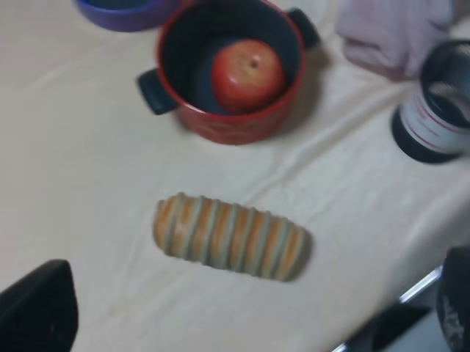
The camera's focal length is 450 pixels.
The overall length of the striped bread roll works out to 0.14 m.
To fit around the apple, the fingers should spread 0.07 m.
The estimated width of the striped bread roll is 0.06 m.
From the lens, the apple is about 0.43 m away.
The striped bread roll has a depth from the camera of 0.41 m.
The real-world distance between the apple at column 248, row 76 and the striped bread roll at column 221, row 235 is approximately 0.15 m.
